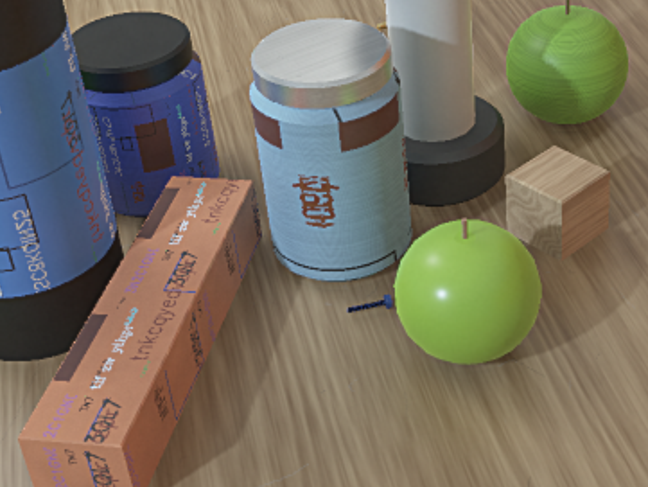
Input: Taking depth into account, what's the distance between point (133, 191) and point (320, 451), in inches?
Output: 8.4 inches
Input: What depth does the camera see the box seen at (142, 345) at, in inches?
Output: 23.1 inches
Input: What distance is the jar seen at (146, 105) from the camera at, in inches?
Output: 27.0 inches
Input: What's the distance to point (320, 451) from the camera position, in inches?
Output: 22.6 inches
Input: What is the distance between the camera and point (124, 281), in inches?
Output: 24.7 inches
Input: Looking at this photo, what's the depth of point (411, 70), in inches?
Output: 26.8 inches
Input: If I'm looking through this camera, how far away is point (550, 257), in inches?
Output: 26.3 inches
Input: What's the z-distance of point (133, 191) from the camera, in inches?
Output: 28.2 inches
